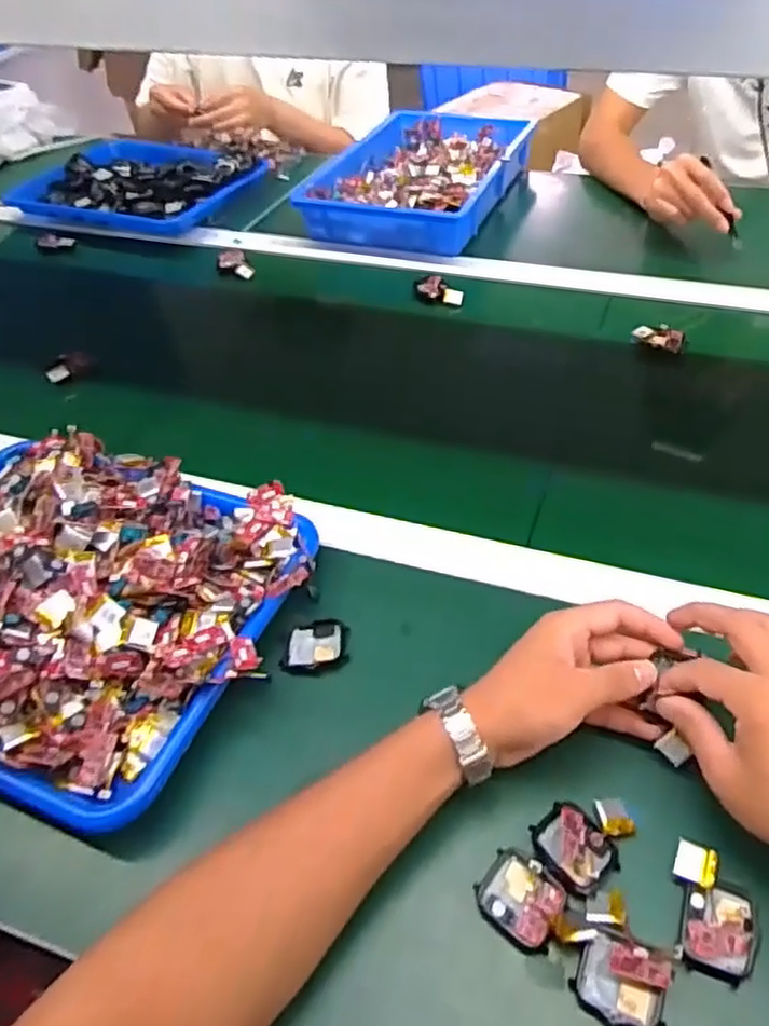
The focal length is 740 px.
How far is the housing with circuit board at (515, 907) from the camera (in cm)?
41.2
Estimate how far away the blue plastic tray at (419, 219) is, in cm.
108.5
